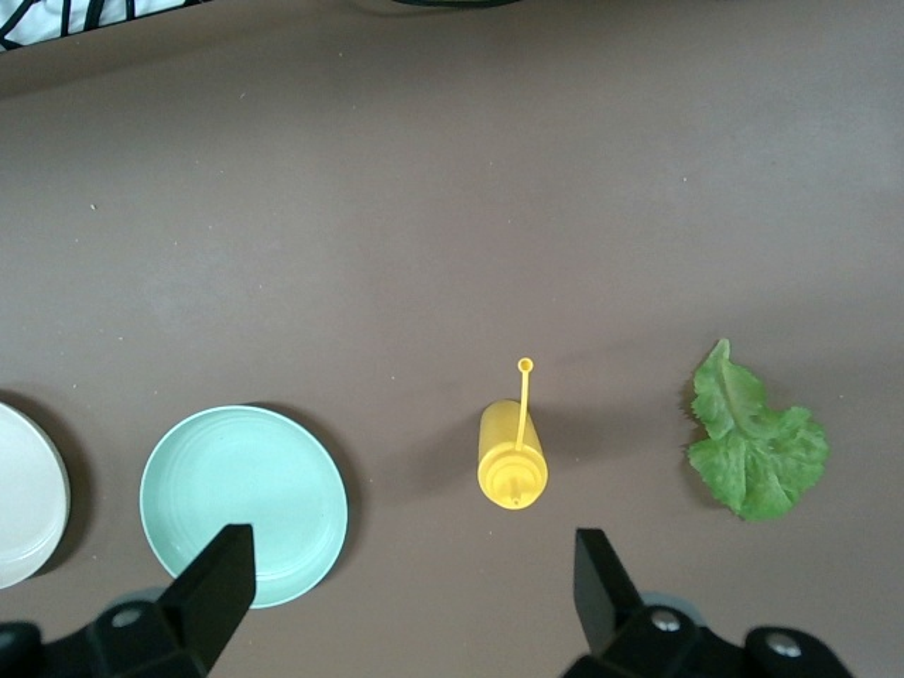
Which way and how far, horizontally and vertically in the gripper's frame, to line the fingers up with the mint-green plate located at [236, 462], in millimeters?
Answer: You'd move 198 millimeters left and 99 millimeters down.
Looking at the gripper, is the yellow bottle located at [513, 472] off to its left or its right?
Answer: I'd say right.
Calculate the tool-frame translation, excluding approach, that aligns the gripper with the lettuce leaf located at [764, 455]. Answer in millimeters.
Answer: Shift 296 millimeters right and 83 millimeters down.
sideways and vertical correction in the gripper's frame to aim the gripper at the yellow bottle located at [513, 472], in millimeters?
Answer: It's 51 millimeters right and 51 millimeters down.
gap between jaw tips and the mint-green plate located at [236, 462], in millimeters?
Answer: Looks like 419 millimeters.
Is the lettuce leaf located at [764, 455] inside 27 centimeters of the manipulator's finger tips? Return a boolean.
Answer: false
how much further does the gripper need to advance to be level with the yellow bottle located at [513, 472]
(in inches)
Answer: Still 7.8 inches.
